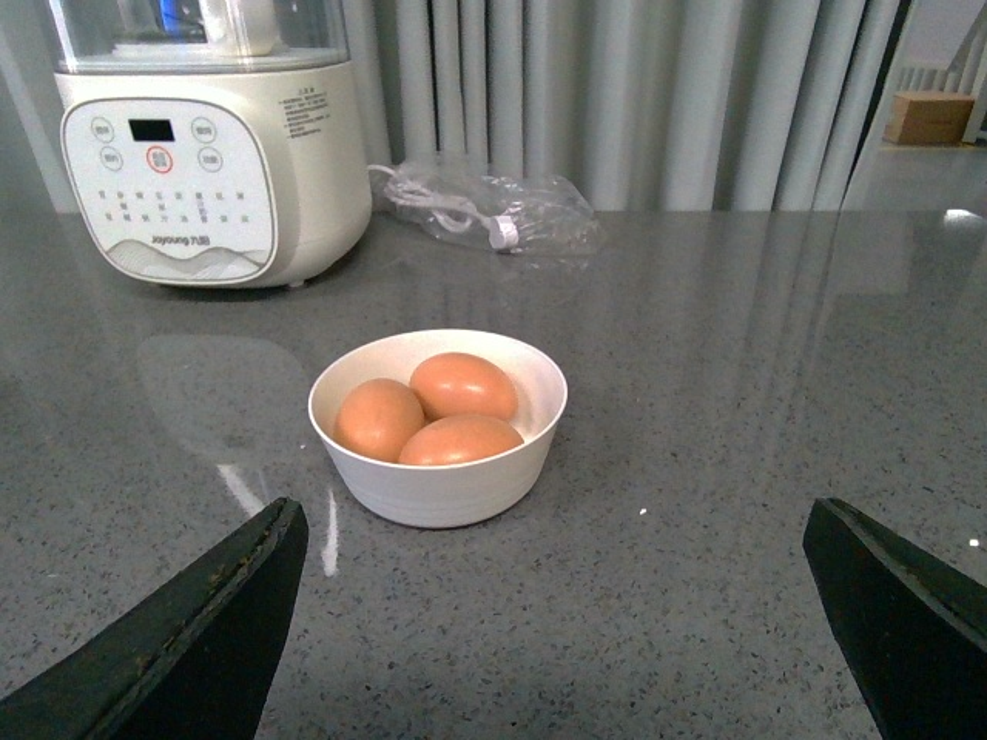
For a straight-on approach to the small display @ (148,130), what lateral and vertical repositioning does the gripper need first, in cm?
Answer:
Left by 24.6 cm / up by 0.8 cm
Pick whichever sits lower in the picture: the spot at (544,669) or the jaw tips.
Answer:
The spot at (544,669)
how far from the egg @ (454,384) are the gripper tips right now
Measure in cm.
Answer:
21.0 cm
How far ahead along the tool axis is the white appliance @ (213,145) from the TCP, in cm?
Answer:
36.5 cm
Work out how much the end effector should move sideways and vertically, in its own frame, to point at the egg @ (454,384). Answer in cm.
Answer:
Left by 2.9 cm / down by 8.7 cm
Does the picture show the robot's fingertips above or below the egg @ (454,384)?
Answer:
Below
